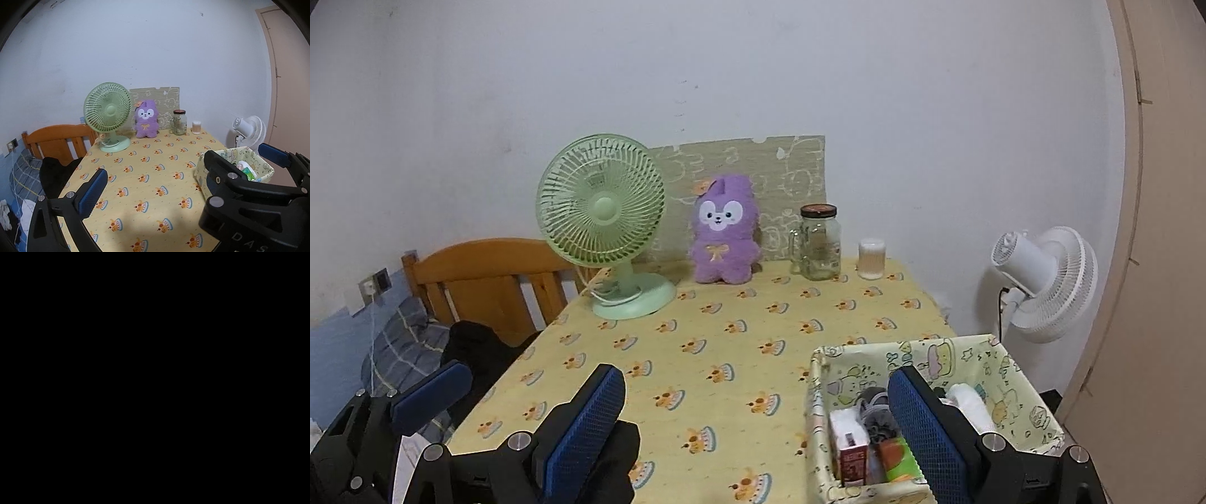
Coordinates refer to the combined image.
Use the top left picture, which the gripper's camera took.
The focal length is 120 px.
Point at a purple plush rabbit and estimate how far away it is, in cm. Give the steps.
Location: (146, 121)
Edges: (136, 119), (157, 119)
Span in the image = 157 − 136 = 21 px
Physical span ≈ 11.8 cm
Distance from the camera = focal length × physical span ÷ span in the image = 120 × 11.8 ÷ 21 = 67.4 cm
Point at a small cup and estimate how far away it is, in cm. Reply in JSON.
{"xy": [196, 127], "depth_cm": 68.4}
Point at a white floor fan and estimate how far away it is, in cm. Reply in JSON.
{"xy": [250, 132], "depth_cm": 65.9}
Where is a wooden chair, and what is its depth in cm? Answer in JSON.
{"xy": [58, 139], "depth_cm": 69.1}
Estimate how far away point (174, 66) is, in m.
0.65
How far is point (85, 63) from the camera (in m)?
0.56
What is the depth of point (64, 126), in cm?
66.4
